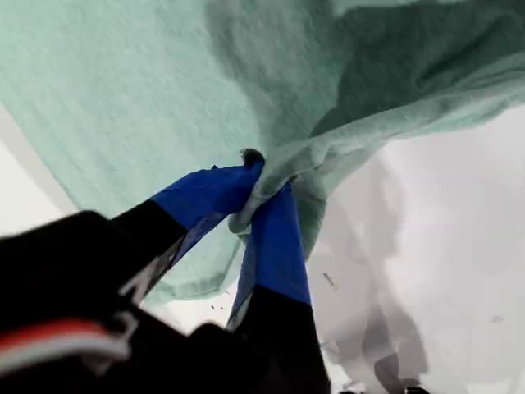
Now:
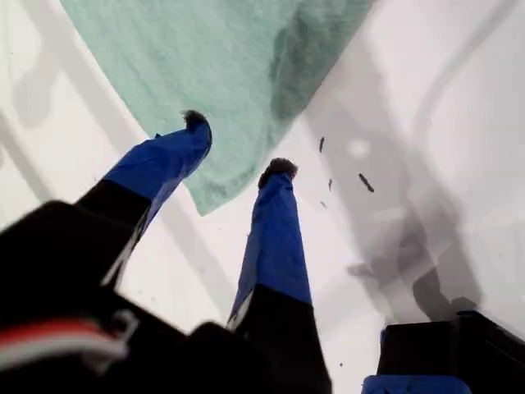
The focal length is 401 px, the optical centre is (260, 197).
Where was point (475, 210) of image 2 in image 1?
[434, 317]
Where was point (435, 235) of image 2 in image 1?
[396, 330]
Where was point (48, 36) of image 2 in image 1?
out of view
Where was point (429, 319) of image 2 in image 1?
[386, 391]
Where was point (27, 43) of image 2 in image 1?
out of view
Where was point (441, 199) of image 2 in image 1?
[403, 305]
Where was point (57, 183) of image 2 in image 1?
out of view
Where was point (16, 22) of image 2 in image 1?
out of view
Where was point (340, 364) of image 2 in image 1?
out of view
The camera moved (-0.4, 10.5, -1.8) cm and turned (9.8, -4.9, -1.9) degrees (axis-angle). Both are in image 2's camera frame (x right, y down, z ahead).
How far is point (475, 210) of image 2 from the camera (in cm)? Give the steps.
Match in image 1: (434, 317)
Lens distortion: small
Corrected for the turn = (434, 317) rotated by (-9.8, 4.9, 1.9) degrees = (485, 411)
Parallax in y = 411 - 210 = 201 px
Pixels from centre = 411 - 197 = 214 px
Depth = (focal length * move down - pixels from centre * move ahead) / parallax = (401 * 10.5 - 214 * (-1.8)) / 201 = (4210.5 - (-385.2)) / 201 = 4595.7 / 201 = 22.9 cm
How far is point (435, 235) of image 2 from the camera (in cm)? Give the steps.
Match in image 1: (396, 330)
Lens distortion: small
Corrected for the turn = (396, 330) rotated by (-9.8, 4.9, 1.9) degrees = (442, 424)
Parallax in y = 424 - 235 = 189 px
Pixels from centre = 424 - 197 = 227 px
Depth = (focal length * move down - pixels from centre * move ahead) / parallax = (401 * 10.5 - 227 * (-1.8)) / 189 = (4210.5 - (-408.6)) / 189 = 4619.1 / 189 = 24.4 cm
